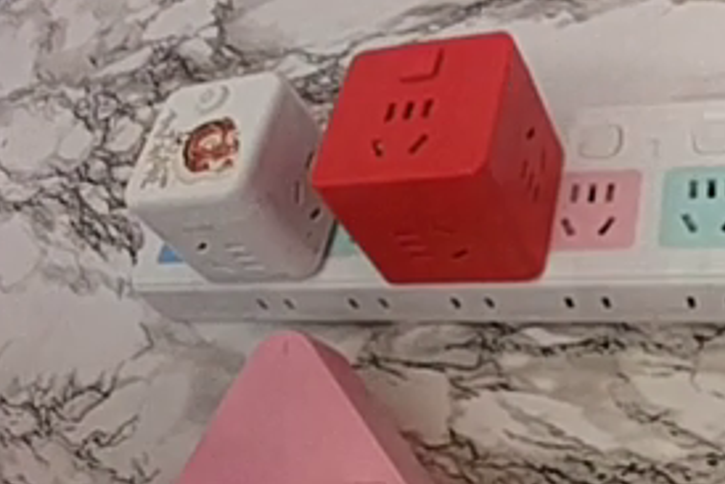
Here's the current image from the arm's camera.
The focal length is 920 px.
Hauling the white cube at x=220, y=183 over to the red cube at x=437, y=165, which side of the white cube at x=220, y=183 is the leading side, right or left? right
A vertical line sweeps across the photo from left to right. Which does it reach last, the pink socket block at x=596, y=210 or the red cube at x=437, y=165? the pink socket block
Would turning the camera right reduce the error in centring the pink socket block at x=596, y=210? yes
